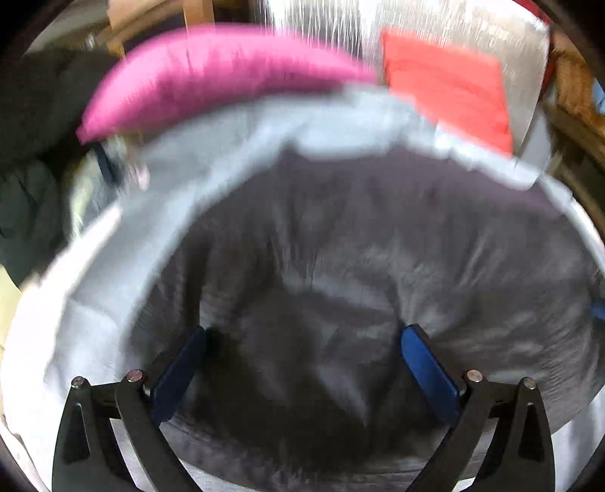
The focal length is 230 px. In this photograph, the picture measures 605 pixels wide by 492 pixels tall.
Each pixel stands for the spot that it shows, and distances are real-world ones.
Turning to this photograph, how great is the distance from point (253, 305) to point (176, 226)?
0.165 meters

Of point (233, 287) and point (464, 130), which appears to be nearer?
point (233, 287)

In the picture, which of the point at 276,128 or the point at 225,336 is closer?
the point at 225,336

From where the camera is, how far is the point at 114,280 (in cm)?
19.2

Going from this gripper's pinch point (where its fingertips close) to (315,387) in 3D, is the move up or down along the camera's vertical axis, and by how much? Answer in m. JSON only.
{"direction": "down", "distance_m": 0.023}

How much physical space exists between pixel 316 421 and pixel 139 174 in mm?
445

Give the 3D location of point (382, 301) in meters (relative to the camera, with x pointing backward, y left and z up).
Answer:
(-0.121, -0.044, -0.022)

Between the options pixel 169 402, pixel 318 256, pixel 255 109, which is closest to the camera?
pixel 169 402

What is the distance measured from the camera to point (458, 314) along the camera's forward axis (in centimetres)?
11.0

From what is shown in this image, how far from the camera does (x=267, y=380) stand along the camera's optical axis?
9.8 cm

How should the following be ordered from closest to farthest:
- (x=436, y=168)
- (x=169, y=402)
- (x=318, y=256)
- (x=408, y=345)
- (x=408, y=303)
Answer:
(x=169, y=402), (x=408, y=345), (x=408, y=303), (x=318, y=256), (x=436, y=168)

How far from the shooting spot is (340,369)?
0.327 ft

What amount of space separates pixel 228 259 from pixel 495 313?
0.174 meters

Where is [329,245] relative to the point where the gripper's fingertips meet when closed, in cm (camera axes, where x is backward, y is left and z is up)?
(-1.5, -1.8, 4.5)

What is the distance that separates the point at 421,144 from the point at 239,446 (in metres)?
0.418

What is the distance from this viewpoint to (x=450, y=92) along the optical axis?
1.248 ft

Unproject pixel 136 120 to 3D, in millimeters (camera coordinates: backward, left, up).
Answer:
(-212, 221, 188)

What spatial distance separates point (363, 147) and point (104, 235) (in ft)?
1.291

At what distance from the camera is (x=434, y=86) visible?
15.35 inches

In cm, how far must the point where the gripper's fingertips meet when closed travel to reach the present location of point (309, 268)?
3.2

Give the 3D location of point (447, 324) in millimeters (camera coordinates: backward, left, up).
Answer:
(-107, -81, -35)

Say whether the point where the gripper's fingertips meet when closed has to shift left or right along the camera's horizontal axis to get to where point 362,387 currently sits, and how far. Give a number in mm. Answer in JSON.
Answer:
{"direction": "right", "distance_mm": 28}

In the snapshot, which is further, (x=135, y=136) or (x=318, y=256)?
(x=135, y=136)

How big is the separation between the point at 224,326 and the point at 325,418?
6.9cm

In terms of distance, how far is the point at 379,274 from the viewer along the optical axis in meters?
0.131

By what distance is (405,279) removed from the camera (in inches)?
5.05

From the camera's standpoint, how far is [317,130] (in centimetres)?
28.5
